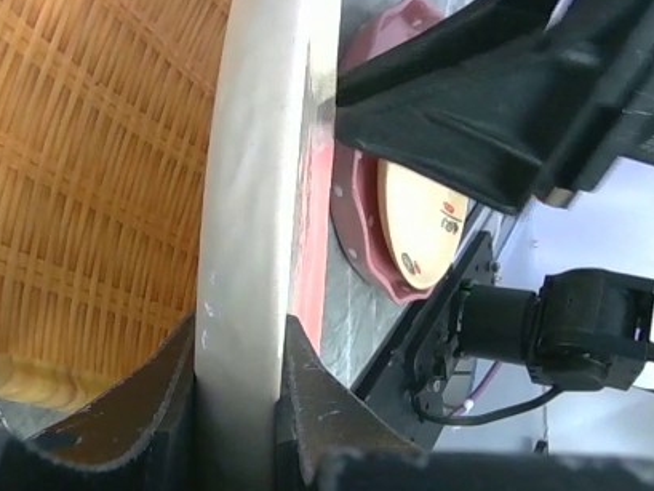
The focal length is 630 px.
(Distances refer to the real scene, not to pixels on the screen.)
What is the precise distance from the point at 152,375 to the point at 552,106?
0.19m

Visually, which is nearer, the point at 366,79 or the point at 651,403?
the point at 366,79

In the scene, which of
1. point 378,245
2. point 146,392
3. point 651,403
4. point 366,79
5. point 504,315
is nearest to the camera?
point 146,392

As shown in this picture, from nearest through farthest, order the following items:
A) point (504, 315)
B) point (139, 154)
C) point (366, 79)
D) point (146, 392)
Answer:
point (146, 392), point (139, 154), point (366, 79), point (504, 315)

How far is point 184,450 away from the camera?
0.09 meters

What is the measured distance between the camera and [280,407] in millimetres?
90

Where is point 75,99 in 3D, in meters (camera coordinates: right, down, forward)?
(-0.080, -0.046, 0.193)

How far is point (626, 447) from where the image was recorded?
0.91m

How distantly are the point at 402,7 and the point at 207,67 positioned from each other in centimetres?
17.7

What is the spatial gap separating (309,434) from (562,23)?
7.66 inches

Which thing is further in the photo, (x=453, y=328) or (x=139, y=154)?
(x=453, y=328)

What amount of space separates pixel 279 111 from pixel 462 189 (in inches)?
6.76

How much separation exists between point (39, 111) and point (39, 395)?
84mm

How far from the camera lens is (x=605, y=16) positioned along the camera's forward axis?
0.691ft

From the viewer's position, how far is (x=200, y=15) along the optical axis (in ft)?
0.78

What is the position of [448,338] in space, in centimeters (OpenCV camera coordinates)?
(9.9, 7.7, 52.9)

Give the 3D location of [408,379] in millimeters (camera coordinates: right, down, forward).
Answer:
(61, 102, 479)

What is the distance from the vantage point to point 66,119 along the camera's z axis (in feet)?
0.62

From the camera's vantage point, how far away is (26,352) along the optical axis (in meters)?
0.17

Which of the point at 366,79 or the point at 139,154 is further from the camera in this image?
the point at 366,79

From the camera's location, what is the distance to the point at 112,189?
0.683 feet

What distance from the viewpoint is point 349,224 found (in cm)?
35.7

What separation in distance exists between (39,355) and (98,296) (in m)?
0.03
